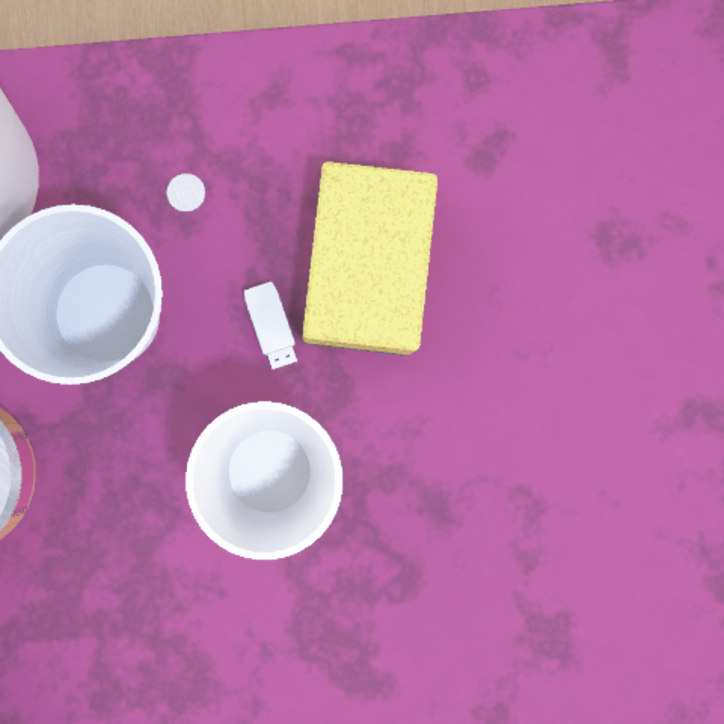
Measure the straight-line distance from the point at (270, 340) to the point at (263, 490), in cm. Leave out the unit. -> 8.2
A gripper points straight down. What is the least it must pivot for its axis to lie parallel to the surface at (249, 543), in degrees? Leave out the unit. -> 8
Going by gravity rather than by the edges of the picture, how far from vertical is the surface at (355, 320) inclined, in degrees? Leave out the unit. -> 90
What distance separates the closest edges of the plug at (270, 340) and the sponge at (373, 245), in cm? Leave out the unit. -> 0.5
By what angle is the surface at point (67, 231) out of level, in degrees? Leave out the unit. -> 80
